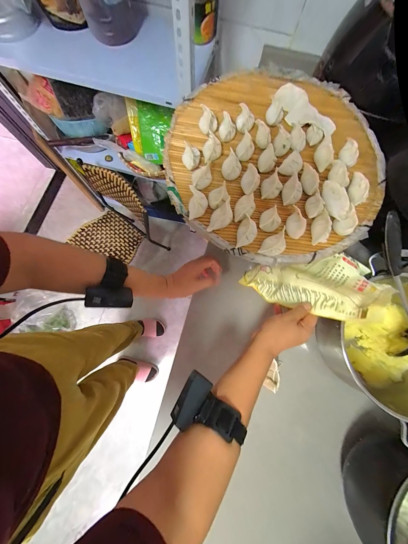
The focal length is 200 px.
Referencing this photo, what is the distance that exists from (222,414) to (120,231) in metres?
0.970

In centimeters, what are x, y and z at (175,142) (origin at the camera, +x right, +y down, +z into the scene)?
(-6.0, -27.4, 41.6)

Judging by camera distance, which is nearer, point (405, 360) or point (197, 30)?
point (405, 360)

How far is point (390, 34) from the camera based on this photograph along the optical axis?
0.384 meters

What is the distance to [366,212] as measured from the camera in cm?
39.4

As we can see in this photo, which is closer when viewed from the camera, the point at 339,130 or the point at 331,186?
the point at 331,186

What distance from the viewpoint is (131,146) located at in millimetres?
871

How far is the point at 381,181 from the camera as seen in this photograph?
412mm

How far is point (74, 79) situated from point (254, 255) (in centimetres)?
75.9

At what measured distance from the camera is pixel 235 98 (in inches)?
17.73

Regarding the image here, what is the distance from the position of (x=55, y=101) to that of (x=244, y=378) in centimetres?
115.2

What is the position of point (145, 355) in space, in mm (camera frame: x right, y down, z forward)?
(-347, 498, 1164)

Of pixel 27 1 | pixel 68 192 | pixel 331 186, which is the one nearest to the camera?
pixel 331 186

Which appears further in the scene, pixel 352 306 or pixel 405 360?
pixel 405 360

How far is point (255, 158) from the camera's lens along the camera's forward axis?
0.419m

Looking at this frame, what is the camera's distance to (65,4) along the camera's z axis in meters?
0.553

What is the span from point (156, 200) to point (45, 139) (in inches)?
20.94

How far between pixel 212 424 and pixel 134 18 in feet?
3.398

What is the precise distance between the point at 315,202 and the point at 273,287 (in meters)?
0.185

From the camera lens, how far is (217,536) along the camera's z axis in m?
0.411

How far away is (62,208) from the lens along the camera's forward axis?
1397 mm

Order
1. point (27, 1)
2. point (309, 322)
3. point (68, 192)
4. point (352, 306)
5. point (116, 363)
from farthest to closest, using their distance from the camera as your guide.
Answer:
point (68, 192), point (116, 363), point (27, 1), point (309, 322), point (352, 306)

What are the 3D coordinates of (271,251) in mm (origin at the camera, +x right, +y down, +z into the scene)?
(121, -37, 350)
